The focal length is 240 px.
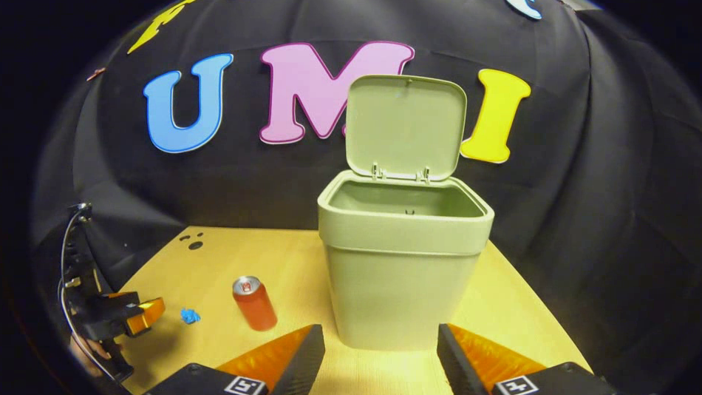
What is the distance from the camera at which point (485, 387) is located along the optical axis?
0.172ft

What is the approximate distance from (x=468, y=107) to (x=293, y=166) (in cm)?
45.9

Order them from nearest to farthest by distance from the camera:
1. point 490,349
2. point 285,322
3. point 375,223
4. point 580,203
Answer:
point 490,349 → point 375,223 → point 285,322 → point 580,203

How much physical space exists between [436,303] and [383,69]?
0.514 metres

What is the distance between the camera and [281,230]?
2.380 feet

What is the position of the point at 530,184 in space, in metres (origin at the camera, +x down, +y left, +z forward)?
(-0.065, -0.528, 0.567)

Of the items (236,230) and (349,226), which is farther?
(236,230)

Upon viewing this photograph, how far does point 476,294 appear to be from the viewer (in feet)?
1.364

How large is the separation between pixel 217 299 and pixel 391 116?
54.2 cm

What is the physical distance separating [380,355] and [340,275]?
0.643 ft

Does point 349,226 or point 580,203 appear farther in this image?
point 580,203

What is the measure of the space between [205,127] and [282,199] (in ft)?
1.064

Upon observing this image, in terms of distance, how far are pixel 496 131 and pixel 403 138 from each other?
1.062ft

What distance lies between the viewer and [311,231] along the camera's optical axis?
722mm

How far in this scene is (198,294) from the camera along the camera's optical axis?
1.429ft

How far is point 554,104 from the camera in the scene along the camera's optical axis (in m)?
0.434

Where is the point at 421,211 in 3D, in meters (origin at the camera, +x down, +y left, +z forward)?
(0.027, -0.123, 0.405)

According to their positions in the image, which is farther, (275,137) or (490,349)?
(275,137)

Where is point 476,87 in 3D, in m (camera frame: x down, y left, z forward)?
(-0.312, -0.281, 0.456)

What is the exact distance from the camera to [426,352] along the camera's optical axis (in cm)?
29.5

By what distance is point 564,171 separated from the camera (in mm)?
528

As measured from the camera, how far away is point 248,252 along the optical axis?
2.008ft

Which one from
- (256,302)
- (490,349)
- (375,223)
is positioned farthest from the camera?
(256,302)
